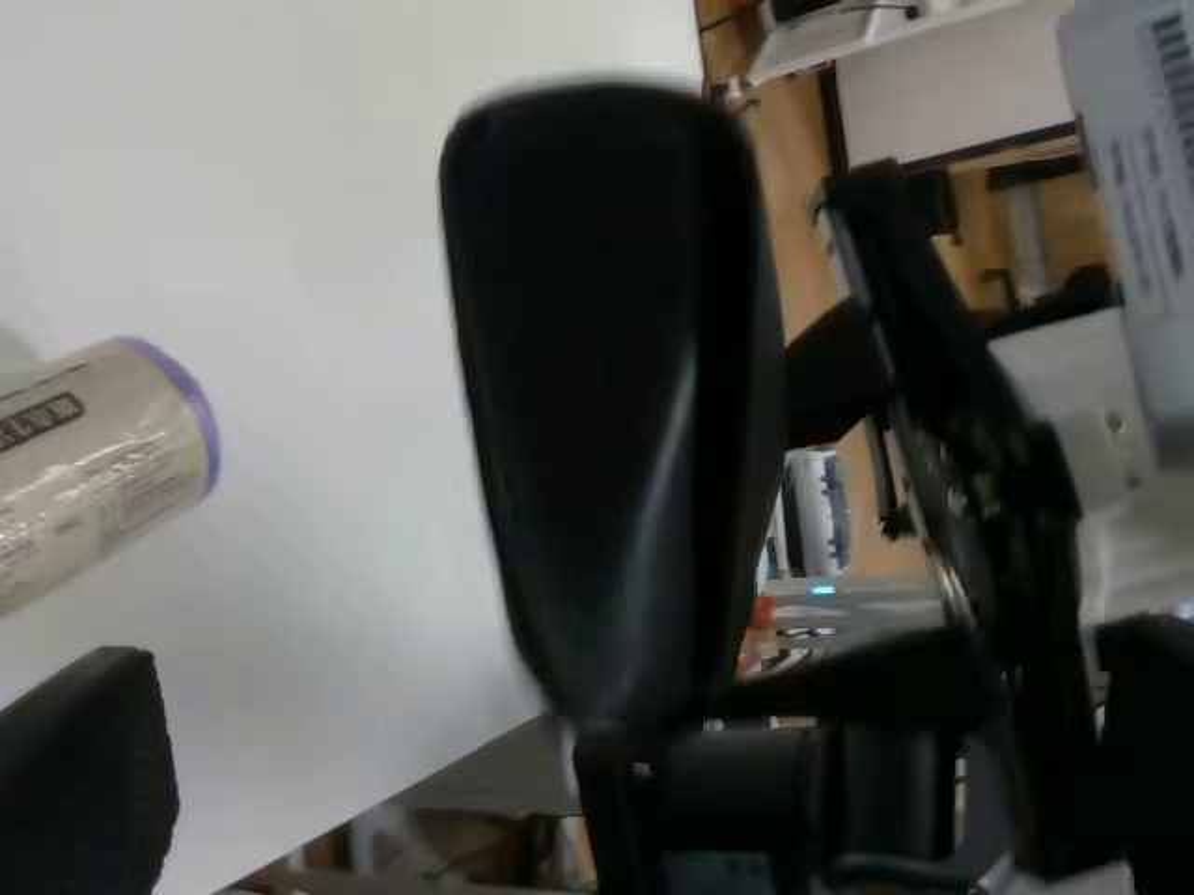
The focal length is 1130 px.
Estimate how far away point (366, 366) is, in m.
0.528
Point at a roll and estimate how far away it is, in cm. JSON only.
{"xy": [109, 439], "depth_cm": 33.5}
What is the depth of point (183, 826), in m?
0.419
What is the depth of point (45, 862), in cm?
9.7
